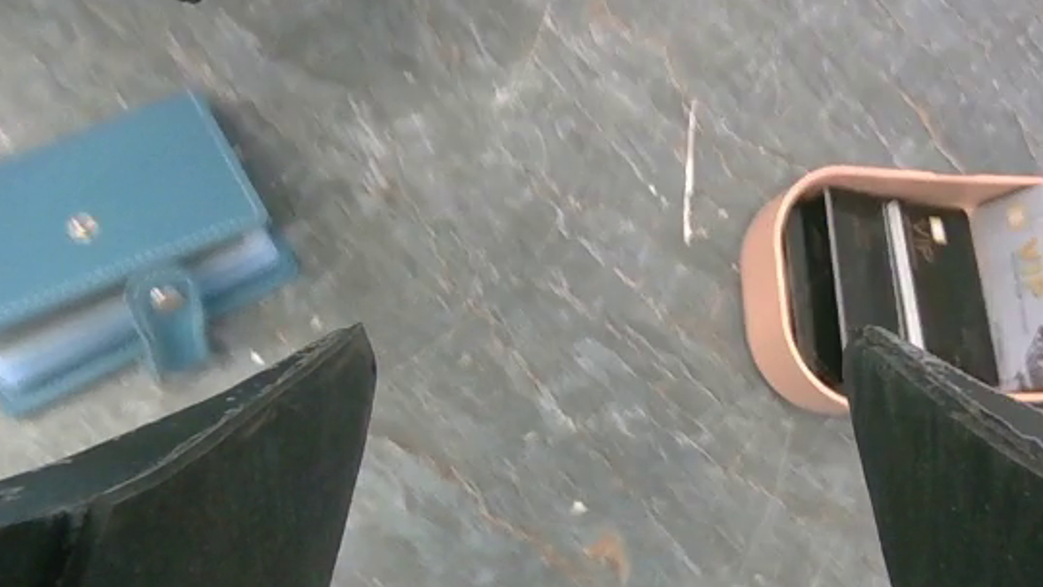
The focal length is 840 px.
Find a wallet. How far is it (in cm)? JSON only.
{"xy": [70, 257], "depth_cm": 26.1}
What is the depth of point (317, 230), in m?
0.324
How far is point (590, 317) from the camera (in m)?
0.349
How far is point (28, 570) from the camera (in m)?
0.062
